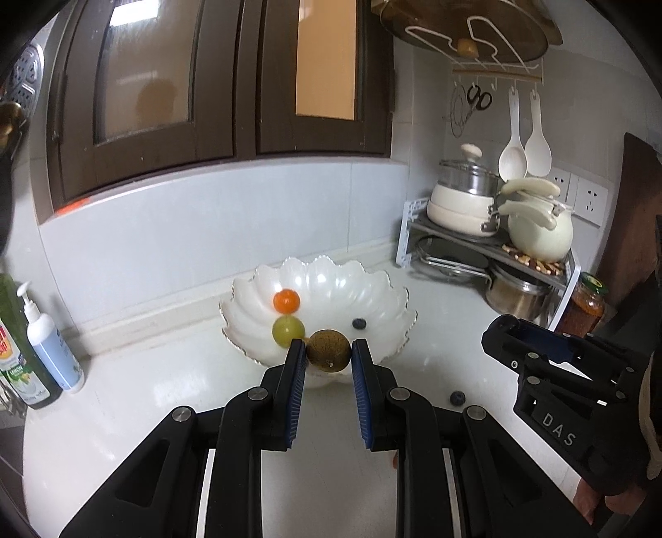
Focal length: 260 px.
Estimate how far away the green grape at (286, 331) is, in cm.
37.0
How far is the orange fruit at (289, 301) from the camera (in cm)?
43.6
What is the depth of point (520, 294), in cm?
39.8
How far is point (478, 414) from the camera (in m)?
0.063
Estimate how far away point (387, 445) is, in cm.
6.6
